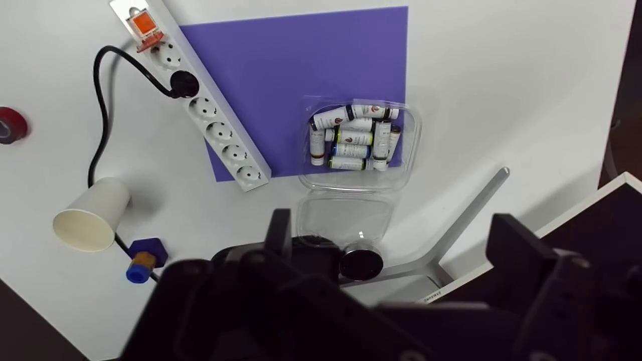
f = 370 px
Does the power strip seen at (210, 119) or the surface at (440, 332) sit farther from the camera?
power strip seen at (210, 119)
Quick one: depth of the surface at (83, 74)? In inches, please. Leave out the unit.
21.4
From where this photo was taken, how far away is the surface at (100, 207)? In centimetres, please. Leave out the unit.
57.3
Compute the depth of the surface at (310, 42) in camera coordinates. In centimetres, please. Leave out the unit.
53.3
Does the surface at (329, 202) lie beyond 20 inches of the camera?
Yes
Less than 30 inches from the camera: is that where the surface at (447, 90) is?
Yes
